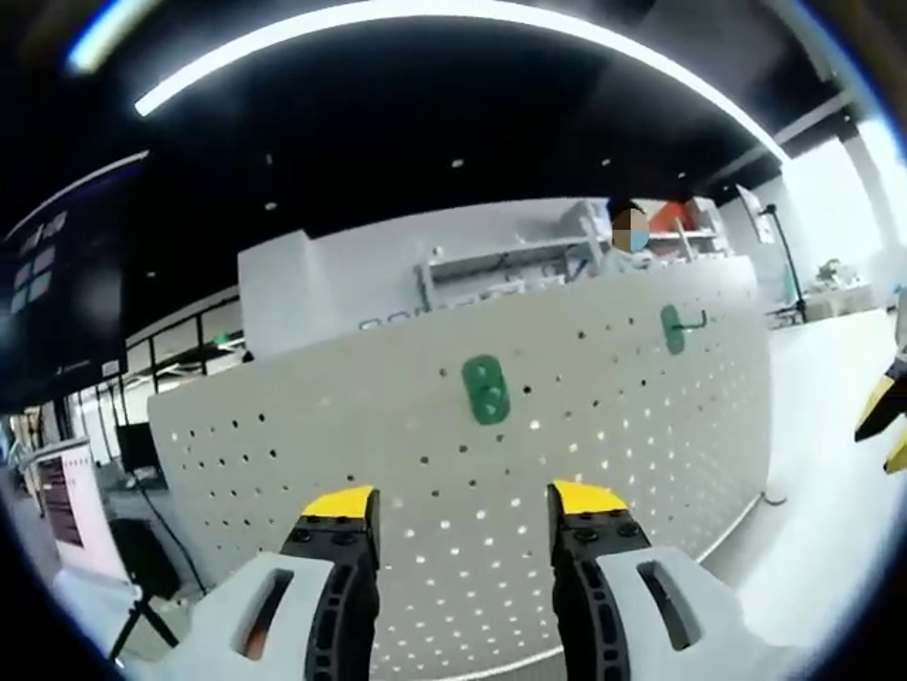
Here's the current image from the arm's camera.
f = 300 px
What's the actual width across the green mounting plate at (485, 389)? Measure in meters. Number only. 0.025
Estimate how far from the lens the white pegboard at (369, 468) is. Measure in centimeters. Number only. 17.9
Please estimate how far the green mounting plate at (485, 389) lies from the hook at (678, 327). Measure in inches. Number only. 7.4
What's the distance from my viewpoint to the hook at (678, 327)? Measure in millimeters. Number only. 220
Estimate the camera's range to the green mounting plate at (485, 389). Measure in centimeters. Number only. 19.3
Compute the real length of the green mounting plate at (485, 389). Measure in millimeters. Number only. 46
